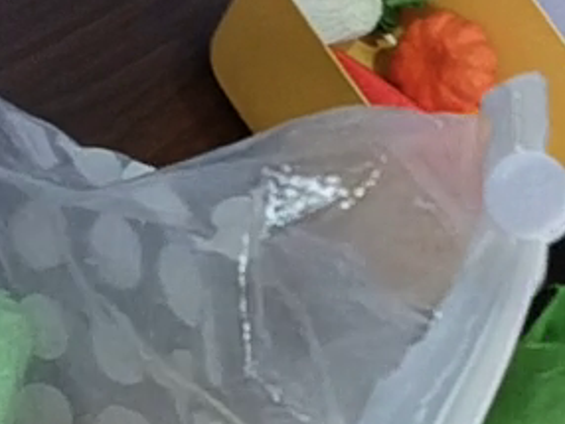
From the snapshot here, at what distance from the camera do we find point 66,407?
256 millimetres

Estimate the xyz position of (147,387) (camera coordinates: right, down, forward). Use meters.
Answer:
(-0.053, 0.068, 0.250)

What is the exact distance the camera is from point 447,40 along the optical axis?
0.451m

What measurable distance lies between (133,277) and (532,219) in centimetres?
18.1

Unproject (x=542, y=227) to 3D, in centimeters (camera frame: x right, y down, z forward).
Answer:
(4.4, 0.3, 10.7)

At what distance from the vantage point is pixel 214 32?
442mm

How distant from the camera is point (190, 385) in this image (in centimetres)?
24.3

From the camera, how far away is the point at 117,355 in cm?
25.6

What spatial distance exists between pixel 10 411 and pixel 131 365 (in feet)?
0.180

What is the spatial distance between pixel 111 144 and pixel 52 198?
4.14 inches

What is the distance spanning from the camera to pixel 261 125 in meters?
0.404

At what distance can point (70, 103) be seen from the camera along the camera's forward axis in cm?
37.3

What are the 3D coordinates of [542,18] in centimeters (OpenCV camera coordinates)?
(18.9, -14.2, 44.7)

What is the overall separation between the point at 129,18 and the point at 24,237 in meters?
0.190

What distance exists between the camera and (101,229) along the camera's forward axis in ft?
0.870

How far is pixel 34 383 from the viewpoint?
25.6 cm
